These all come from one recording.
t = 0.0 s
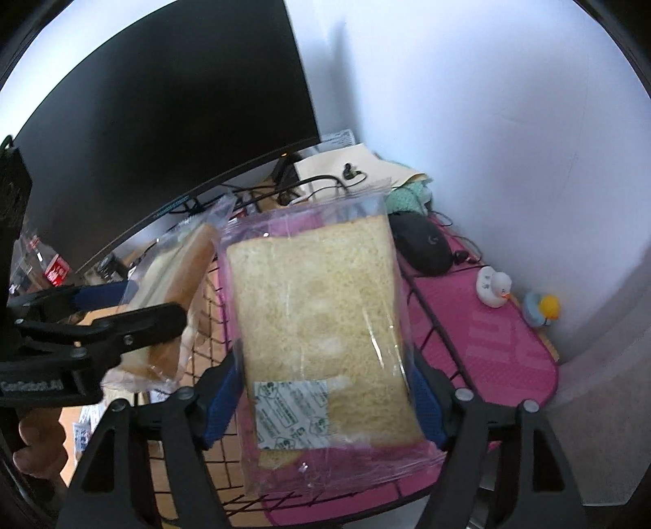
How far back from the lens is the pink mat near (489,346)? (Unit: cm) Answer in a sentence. Judging by eye, the pink mat near (489,346) is 21.2 cm from the camera.
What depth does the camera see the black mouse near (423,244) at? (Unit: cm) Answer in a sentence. From the viewpoint of this photo, the black mouse near (423,244) is 28.8 cm away.
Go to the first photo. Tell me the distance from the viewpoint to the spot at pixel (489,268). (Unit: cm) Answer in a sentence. The z-distance from the camera to the spot at pixel (489,268) is 24.6 cm.
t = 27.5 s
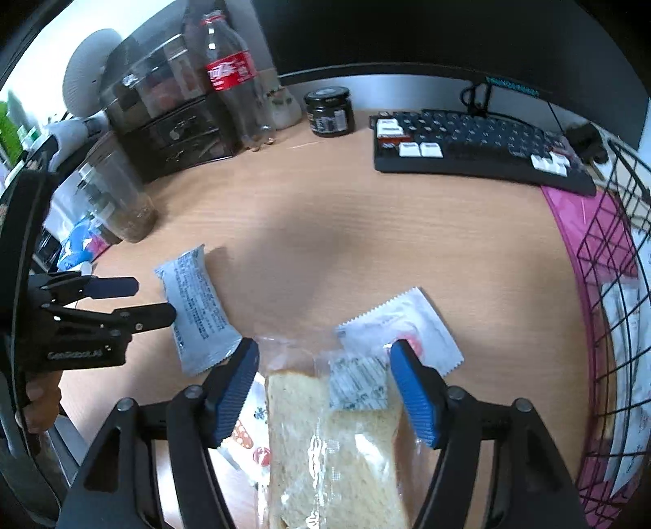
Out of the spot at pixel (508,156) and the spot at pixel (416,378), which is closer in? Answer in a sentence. Between the spot at pixel (416,378) and the spot at pixel (508,156), the nearer to the camera turns out to be the spot at pixel (416,378).
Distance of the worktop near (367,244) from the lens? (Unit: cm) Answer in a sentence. The camera is separated from the worktop near (367,244) by 20.0 cm.
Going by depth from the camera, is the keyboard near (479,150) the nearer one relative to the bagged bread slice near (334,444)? no
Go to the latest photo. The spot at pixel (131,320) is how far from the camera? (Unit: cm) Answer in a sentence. The estimated depth of the spot at pixel (131,320) from the camera is 11.2 cm.
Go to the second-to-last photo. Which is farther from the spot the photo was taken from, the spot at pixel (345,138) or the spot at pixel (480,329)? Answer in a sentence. Of the spot at pixel (345,138) and the spot at pixel (480,329), the more remote from the camera is the spot at pixel (345,138).
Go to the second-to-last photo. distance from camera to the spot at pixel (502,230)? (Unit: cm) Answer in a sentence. Seen from the camera, the spot at pixel (502,230) lies at a depth of 25.6 cm.
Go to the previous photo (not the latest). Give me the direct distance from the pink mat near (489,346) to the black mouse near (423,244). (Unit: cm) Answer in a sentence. The estimated distance from the black mouse near (423,244) to the pink mat near (489,346) is 14.4 cm.
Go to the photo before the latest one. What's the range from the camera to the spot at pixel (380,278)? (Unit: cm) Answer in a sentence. Looking through the camera, the spot at pixel (380,278) is about 10.9 cm away.
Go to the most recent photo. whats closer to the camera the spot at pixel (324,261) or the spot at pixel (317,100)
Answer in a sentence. Of the spot at pixel (324,261) and the spot at pixel (317,100), the lower depth value goes to the spot at pixel (324,261).
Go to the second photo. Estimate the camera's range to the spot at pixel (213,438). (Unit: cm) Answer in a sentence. The depth of the spot at pixel (213,438) is 6.1 cm.
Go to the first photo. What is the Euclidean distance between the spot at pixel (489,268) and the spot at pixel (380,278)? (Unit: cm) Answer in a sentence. The estimated distance from the spot at pixel (380,278) to the spot at pixel (489,268) is 21.8 cm.
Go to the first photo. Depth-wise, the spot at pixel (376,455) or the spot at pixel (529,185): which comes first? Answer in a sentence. Between the spot at pixel (376,455) and the spot at pixel (529,185), the one that comes first in depth is the spot at pixel (376,455).
